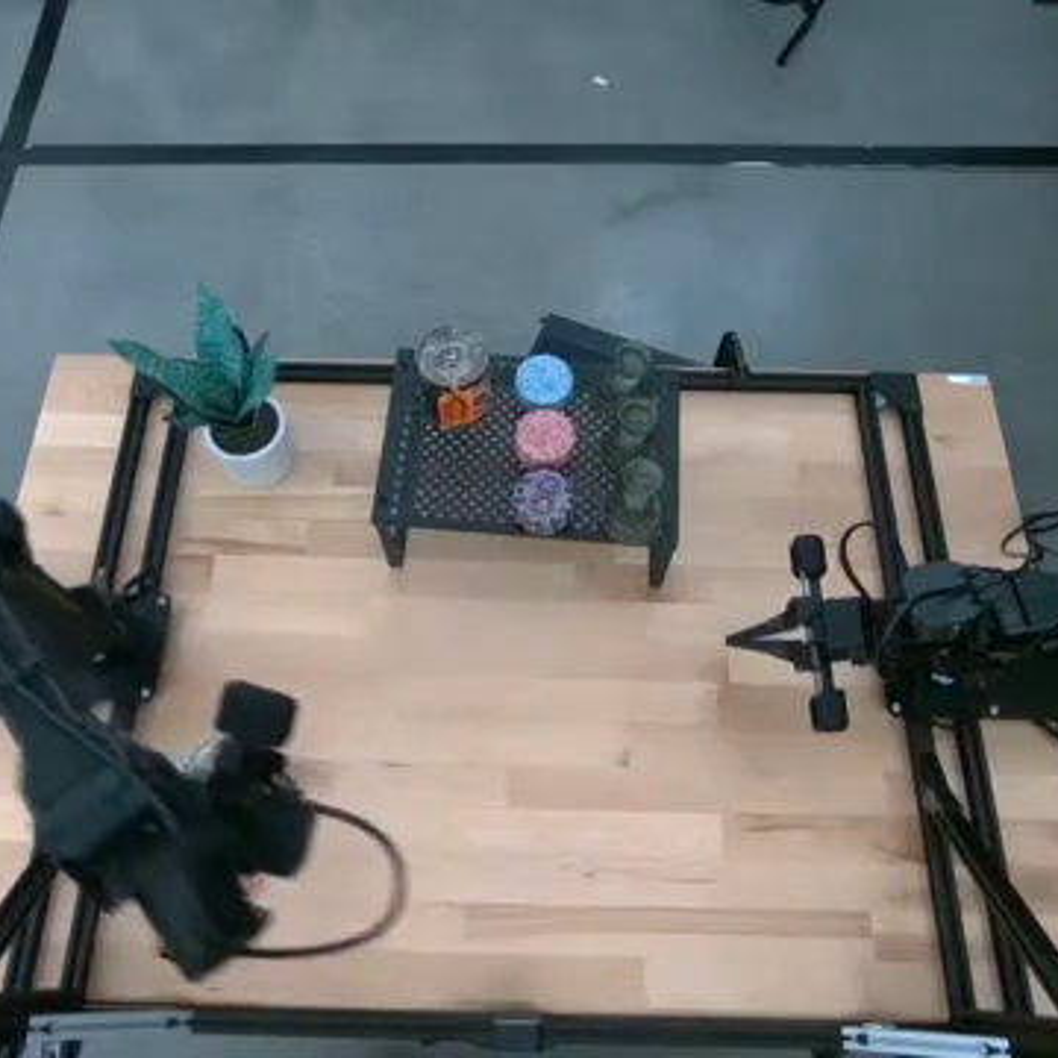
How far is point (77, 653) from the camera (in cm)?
89.1
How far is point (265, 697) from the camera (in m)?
0.71
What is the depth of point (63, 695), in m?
0.57
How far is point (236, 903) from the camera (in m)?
0.59
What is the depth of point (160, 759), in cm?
57.0
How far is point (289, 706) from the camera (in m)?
0.71
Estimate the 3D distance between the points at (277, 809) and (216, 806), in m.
0.04
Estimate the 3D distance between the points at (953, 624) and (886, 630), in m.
0.08
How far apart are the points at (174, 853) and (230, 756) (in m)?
0.15
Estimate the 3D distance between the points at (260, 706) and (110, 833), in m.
0.18
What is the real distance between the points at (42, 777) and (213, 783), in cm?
14.4
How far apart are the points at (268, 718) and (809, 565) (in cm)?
51.6
